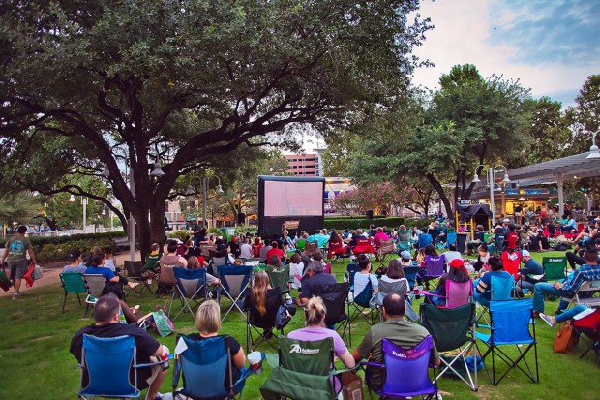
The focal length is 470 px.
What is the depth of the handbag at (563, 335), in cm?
555.9
